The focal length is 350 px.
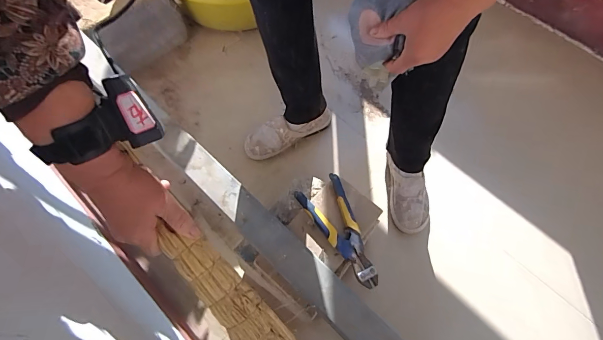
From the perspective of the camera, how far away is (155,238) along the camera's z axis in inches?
15.12

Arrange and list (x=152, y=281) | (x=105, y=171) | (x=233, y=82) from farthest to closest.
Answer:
(x=233, y=82) → (x=152, y=281) → (x=105, y=171)

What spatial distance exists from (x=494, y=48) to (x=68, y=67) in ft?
4.140

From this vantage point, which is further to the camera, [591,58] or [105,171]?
[591,58]

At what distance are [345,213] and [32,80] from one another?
0.482 metres

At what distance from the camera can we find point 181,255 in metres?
0.388

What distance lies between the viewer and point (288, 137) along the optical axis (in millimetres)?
854

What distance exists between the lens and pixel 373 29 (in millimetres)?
472

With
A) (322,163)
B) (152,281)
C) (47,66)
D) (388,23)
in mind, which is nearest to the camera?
(47,66)

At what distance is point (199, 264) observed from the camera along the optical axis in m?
0.389

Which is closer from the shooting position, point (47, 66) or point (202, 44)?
point (47, 66)

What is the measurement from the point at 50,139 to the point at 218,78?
76.1 centimetres

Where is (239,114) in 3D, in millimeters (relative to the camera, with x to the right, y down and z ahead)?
(-172, -154, 973)

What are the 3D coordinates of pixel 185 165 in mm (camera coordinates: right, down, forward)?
(-212, -9, 636)

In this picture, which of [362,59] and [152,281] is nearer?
[362,59]

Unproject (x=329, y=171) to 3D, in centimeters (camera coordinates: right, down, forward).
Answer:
(7.1, 0.3, 88.0)

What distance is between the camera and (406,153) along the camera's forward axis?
756 millimetres

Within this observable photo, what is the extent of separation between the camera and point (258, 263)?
1.937 feet

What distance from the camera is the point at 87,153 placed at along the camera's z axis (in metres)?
0.315

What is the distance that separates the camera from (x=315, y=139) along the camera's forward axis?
911 millimetres

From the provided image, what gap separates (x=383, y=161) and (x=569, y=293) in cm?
49.3

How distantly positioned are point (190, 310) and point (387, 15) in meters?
0.659

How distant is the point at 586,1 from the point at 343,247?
3.356ft
